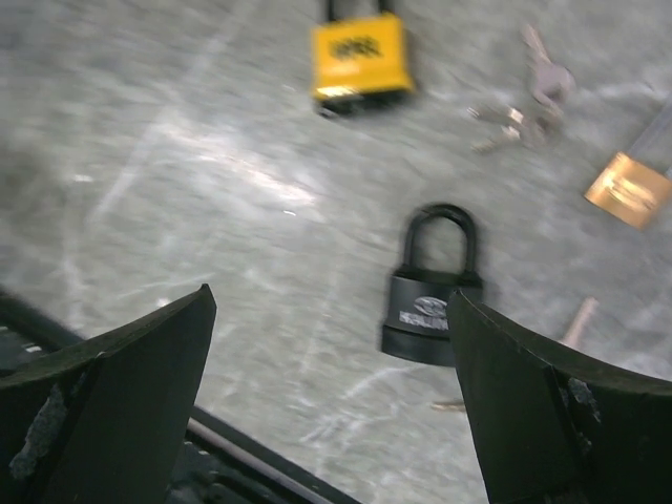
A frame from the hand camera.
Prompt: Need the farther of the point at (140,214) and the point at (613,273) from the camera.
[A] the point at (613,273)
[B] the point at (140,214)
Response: B

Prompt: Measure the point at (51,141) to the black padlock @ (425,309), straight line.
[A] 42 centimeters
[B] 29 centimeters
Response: B

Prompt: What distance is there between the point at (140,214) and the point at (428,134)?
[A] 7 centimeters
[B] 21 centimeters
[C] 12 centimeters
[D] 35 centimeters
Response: B

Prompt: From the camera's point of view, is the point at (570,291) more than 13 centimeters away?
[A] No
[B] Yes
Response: B

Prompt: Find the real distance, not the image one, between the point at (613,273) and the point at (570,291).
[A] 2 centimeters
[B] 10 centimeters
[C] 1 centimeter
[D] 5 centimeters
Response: A

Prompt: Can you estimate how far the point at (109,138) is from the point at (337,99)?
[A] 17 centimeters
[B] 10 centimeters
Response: A

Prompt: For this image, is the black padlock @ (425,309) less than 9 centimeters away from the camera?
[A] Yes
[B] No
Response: B

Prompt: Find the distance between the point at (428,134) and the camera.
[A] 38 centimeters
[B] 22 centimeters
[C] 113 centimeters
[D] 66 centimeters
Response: B

